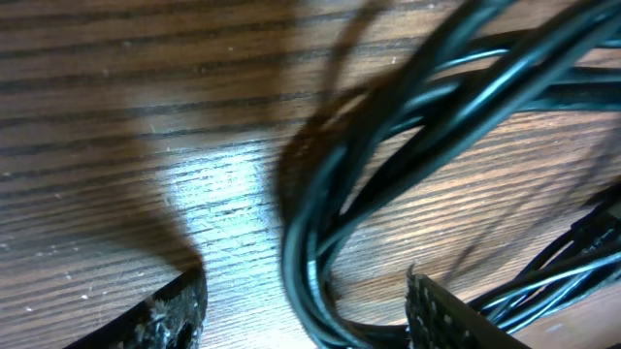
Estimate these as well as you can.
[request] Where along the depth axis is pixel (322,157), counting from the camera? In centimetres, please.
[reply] 8.2 cm
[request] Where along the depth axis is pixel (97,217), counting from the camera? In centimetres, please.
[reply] 7.6 cm
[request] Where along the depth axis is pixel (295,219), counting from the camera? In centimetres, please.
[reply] 9.1 cm
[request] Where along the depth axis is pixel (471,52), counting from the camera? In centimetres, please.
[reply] 7.5 cm
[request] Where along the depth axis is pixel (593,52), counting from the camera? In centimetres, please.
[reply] 8.6 cm
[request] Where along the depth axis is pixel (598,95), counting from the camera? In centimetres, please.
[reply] 9.0 cm
